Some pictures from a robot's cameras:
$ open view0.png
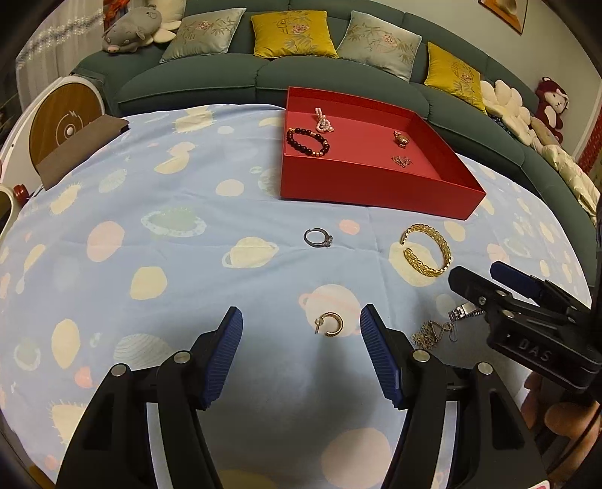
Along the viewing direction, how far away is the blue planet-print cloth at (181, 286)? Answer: About 15.8 cm.
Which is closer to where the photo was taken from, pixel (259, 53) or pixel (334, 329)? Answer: That's pixel (334, 329).
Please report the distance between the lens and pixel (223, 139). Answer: Close to 28.1 cm.
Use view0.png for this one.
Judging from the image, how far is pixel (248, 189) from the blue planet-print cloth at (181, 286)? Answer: Close to 11.9 cm.
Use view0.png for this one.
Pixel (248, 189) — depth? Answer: 22.7 cm from the camera.
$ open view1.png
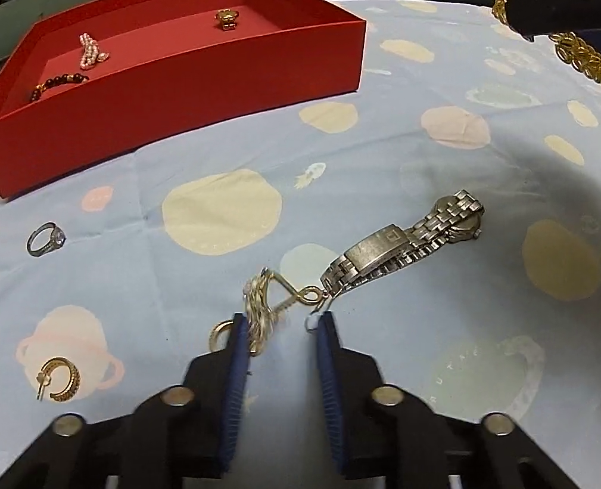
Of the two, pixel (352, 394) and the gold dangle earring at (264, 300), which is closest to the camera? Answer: Pixel (352, 394) is closest.
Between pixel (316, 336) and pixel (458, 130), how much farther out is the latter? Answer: I'd say 7.8 cm.
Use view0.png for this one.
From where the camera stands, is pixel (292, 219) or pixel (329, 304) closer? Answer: Pixel (329, 304) is closer.
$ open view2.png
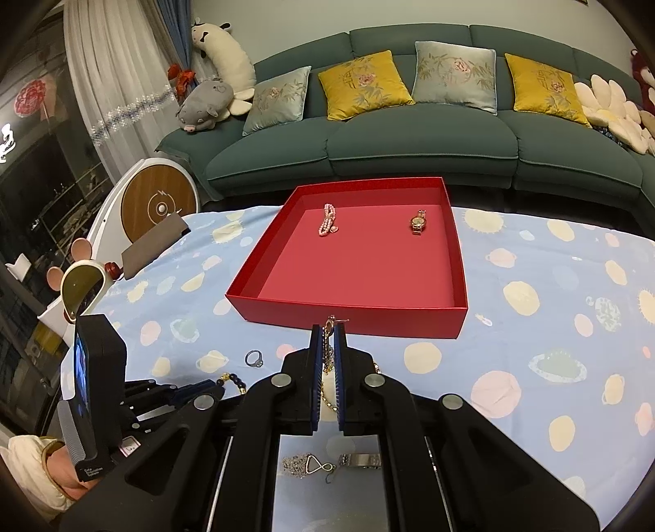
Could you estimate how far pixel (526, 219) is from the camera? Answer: Close to 28.9 cm.
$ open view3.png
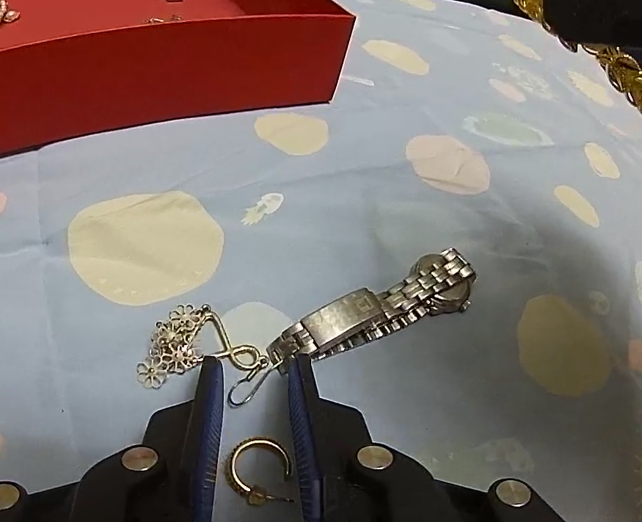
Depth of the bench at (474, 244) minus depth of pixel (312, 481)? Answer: 10.9 cm more distance.
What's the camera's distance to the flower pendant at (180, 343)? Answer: I'd estimate 12.8 cm.
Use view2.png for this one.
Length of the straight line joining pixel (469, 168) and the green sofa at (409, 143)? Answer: That's roughly 22.1 cm.
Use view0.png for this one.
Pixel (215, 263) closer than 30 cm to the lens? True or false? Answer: True
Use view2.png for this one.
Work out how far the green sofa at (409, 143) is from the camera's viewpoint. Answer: Close to 74.0 cm.
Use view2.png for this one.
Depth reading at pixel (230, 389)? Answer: Approximately 22.7 cm.
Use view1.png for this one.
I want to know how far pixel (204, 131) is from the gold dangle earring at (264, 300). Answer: I get 11.3 cm.
